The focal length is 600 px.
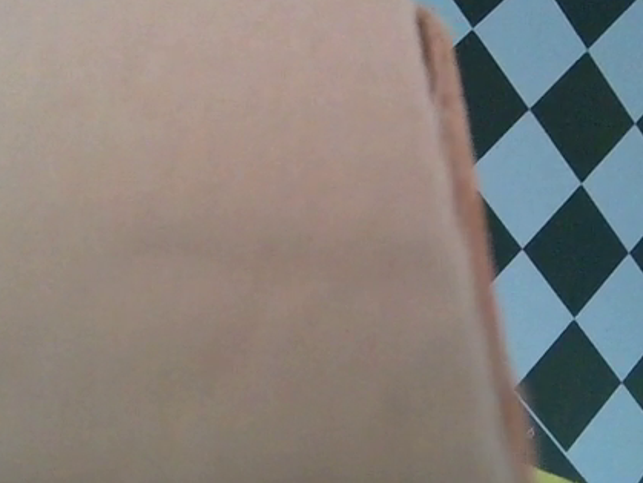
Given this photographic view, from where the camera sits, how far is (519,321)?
24.1 cm

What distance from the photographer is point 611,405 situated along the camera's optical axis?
26.0cm

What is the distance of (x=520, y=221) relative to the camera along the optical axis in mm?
239

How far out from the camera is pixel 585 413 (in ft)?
0.84

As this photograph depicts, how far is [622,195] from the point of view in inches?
10.10

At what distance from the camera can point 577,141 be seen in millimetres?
247

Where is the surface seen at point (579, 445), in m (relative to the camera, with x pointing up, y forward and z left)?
(-0.085, 0.255, -0.108)

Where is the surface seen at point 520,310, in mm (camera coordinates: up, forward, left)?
(-27, 241, -79)

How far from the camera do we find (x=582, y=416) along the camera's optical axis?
0.26m

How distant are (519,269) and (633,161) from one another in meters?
0.07

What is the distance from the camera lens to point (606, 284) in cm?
25.6

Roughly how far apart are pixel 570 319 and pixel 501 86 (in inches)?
3.94

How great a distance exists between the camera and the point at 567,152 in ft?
0.81

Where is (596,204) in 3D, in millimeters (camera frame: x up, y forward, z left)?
(16, 252, -116)
